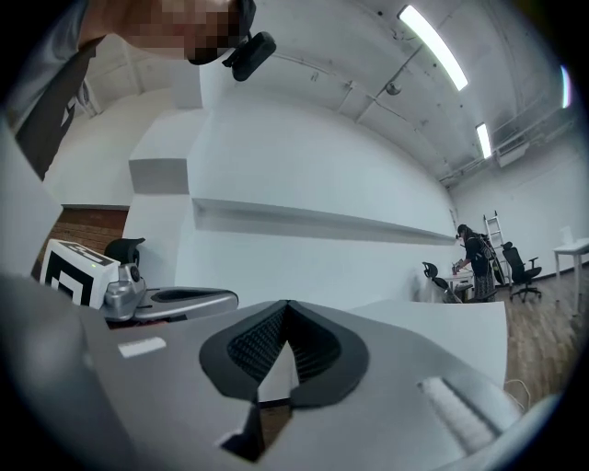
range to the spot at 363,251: 4.0 ft
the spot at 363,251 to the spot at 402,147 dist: 8.1 ft
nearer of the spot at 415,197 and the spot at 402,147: the spot at 415,197
